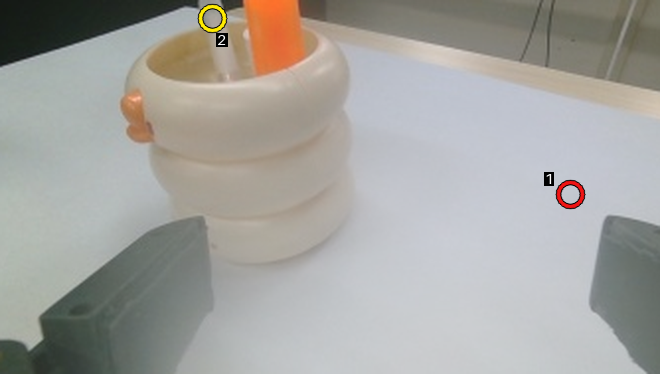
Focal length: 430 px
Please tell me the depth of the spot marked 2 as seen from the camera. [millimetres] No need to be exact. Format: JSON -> {"estimate_mm": 221}
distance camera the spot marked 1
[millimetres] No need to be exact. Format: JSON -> {"estimate_mm": 252}
